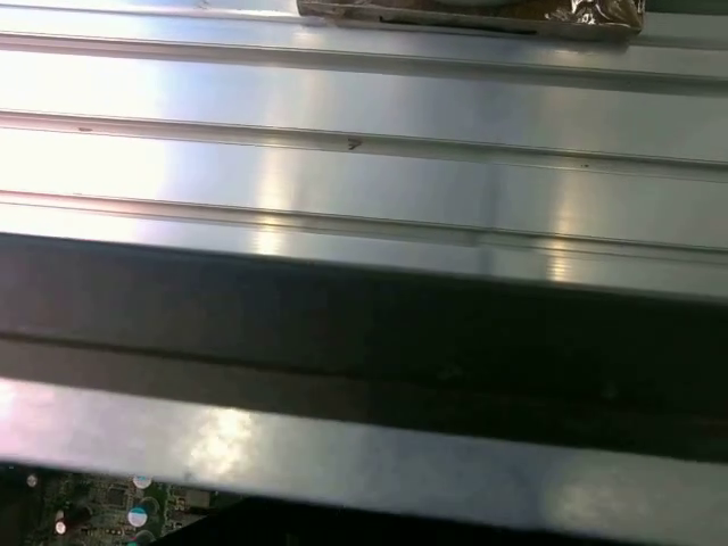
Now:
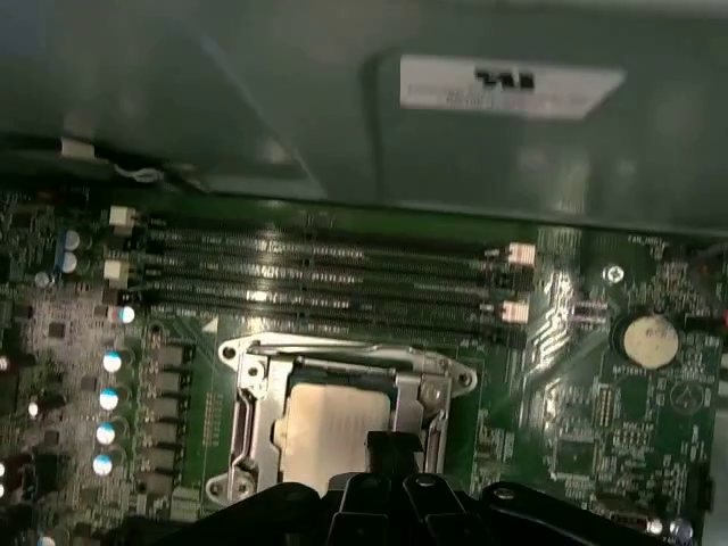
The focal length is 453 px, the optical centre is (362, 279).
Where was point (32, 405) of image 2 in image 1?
[59, 524]
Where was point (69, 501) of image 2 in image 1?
out of view
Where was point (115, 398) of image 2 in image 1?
[144, 516]
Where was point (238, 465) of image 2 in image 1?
out of view
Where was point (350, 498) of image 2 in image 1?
out of view
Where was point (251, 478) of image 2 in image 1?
out of view
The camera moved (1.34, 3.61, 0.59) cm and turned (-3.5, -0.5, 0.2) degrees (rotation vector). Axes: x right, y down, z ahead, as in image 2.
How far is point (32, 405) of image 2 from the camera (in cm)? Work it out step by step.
Same point in image 1: (59, 524)
Lens distortion: small
Corrected for the turn = (59, 524) rotated by (3.5, 0.5, -0.2) degrees = (74, 489)
Shift in y = 489 - 405 = 84 px
Pixels from centre = 489 - 279 = 210 px
Depth = (focal length × move down - pixels from centre × move ahead) / shift = (453 × 3.61 - 210 × 0.59) / 84 = (1635.33 - 123.9) / 84 = 1511.43 / 84 = 18.0 cm
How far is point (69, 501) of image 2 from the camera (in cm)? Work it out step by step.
Same point in image 1: out of view, so can't triangulate
Depth by eye ≈ 18.9 cm
